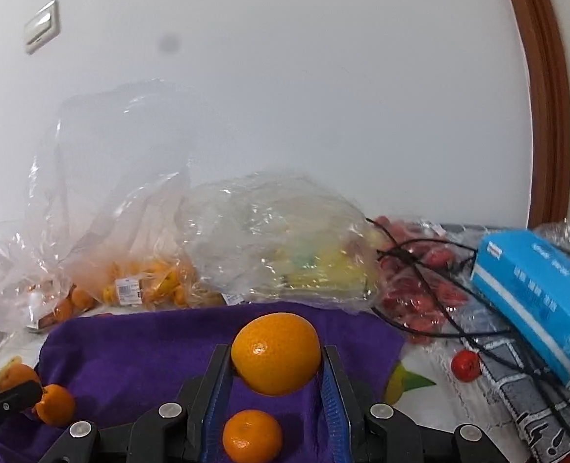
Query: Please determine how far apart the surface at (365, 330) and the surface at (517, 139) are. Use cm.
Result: 40.9 cm
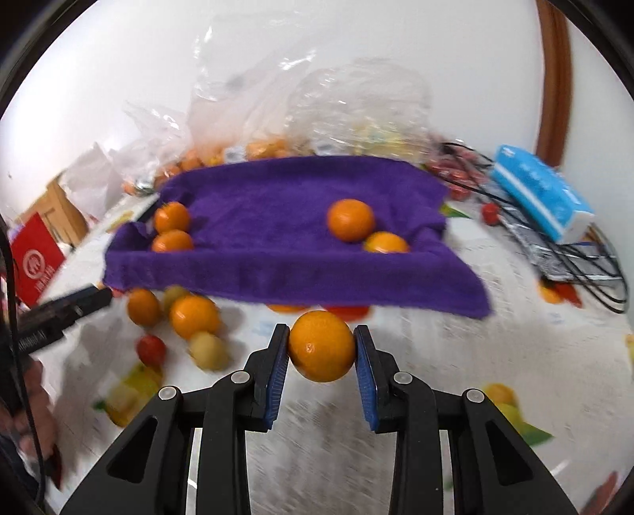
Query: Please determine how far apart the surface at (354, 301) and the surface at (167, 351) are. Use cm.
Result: 14.8 cm
